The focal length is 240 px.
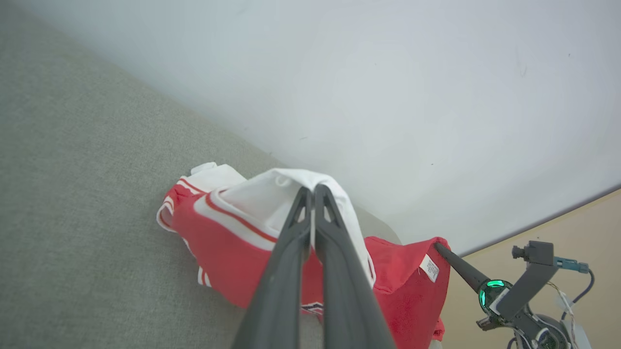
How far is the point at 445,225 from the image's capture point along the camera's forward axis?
0.946 m

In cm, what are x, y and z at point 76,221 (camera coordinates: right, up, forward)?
(-17.7, -4.2, 17.5)

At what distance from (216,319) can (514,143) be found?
843mm

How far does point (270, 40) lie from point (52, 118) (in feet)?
1.075

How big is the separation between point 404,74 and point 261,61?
29.2 centimetres

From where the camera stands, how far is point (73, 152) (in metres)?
0.199

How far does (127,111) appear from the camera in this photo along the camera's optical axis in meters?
0.266

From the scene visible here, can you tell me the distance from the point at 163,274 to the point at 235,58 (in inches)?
14.87

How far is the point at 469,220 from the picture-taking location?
928mm

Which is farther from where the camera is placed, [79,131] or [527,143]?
[527,143]

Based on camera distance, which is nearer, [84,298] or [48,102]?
[84,298]

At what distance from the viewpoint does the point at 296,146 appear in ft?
1.973

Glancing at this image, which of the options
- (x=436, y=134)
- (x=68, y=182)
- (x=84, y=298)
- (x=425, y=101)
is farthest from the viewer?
(x=436, y=134)

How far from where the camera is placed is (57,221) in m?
0.166

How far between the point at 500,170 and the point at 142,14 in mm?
987

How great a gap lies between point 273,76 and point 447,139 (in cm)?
48.3

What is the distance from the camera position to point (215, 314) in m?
0.209

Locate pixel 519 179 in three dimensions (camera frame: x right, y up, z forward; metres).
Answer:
(0.695, -0.042, 0.760)

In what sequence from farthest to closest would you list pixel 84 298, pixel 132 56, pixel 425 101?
pixel 425 101
pixel 132 56
pixel 84 298

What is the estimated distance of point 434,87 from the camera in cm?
52.2

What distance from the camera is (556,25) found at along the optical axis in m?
0.442

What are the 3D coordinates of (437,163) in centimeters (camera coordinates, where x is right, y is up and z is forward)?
(38.2, 0.8, 69.9)
